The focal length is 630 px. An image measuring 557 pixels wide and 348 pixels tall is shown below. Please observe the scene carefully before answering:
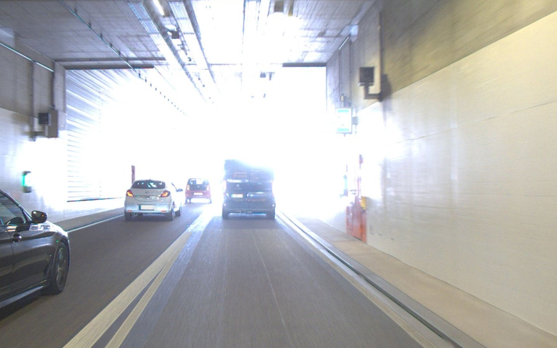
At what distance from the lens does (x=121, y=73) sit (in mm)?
21602

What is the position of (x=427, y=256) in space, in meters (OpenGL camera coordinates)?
(2.42, -1.27, -10.32)

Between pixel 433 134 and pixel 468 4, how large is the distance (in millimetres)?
2149

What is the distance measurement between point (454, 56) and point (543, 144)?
277 cm

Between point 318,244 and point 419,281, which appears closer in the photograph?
point 419,281

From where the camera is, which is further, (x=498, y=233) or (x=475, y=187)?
(x=475, y=187)

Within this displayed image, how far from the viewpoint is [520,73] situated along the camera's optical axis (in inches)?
276

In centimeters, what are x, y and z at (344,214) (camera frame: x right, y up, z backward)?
(185, -109, -1790)

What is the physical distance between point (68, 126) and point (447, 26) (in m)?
15.1

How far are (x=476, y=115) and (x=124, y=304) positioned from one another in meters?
5.01

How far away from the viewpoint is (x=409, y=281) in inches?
362

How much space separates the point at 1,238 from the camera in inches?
243

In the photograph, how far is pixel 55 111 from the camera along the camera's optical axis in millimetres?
18826

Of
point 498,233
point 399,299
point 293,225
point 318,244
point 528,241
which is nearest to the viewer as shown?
point 528,241

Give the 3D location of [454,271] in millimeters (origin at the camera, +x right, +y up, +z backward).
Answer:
(2525, -1330, -9172)

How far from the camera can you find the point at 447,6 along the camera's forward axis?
927 centimetres

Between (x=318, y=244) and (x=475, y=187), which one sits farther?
(x=318, y=244)

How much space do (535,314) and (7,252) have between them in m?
5.53

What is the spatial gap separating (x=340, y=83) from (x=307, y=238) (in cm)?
479

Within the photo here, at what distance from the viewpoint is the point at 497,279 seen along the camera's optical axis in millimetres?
7667

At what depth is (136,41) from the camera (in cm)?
1702

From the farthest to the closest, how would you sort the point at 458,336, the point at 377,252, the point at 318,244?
1. the point at 318,244
2. the point at 377,252
3. the point at 458,336

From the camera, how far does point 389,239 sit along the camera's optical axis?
502 inches
